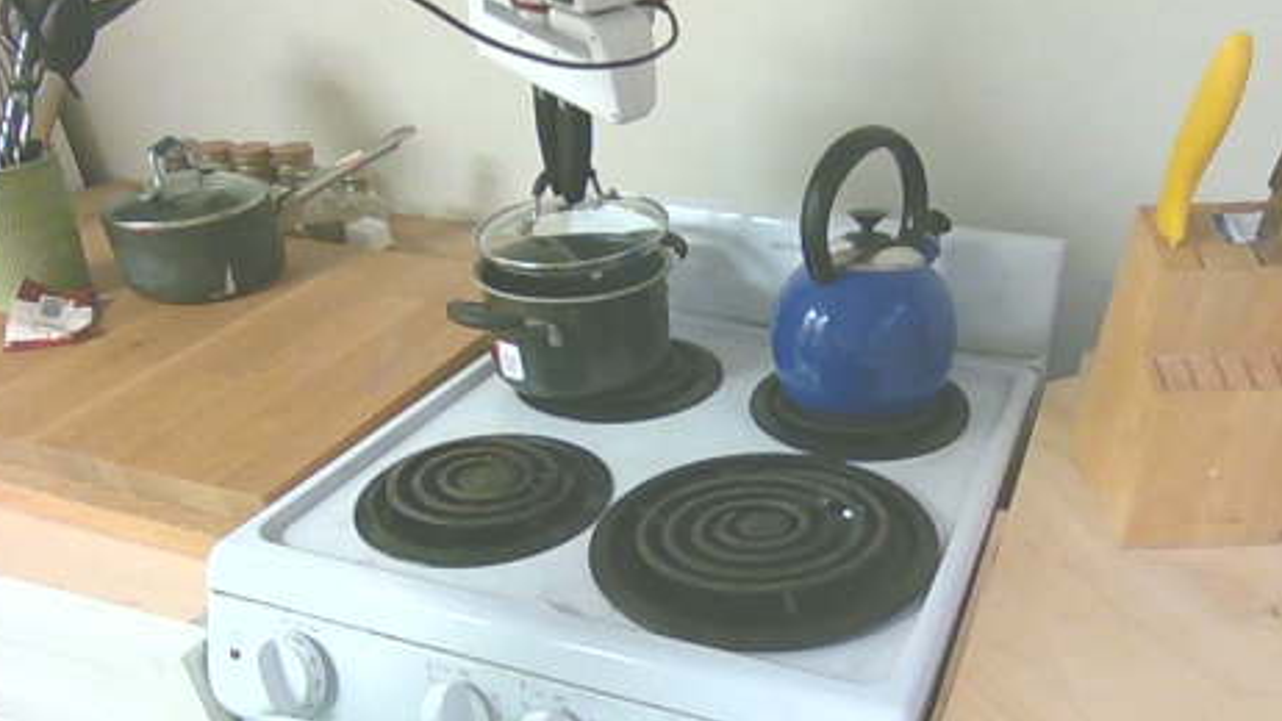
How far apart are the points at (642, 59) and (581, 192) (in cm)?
15.7
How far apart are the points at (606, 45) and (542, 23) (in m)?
0.088
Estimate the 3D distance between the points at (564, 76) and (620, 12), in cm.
7.5
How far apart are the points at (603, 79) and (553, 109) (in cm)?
9.5
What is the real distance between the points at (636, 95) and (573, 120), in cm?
8.8
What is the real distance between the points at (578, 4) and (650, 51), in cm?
6.1
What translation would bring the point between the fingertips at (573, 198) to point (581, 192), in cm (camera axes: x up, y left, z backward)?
0.2, -0.8, 0.9
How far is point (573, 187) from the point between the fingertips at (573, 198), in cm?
2.0
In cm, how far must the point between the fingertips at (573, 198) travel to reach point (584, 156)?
4.3
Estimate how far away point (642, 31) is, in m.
0.756
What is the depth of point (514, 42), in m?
0.831
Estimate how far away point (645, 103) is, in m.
0.781
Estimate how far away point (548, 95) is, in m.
0.842
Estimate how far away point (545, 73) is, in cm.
81.8
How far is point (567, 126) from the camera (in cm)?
84.1
